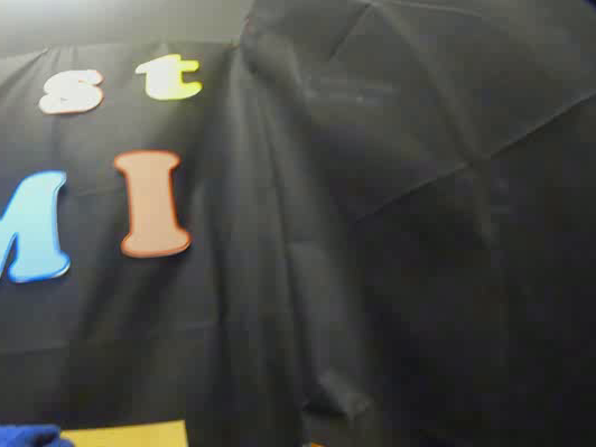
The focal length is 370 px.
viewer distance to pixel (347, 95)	0.751 m.
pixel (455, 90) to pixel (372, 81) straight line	0.177 m.
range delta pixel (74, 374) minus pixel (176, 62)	-0.333 m.
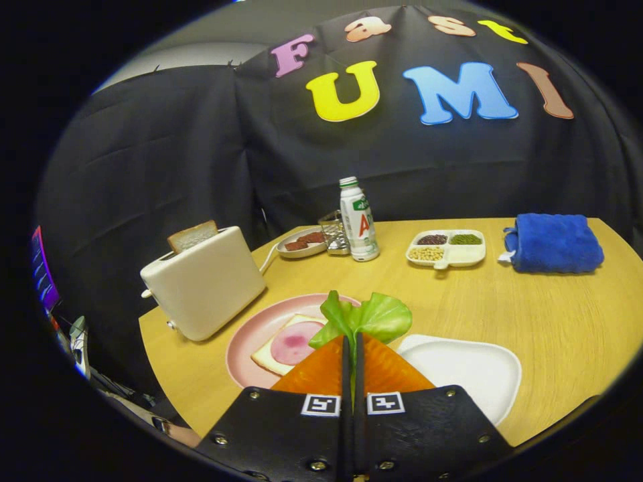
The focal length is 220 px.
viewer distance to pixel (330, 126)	0.806 m.
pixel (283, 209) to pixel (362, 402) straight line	1.002 m.
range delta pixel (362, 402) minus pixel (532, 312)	-0.128 m.
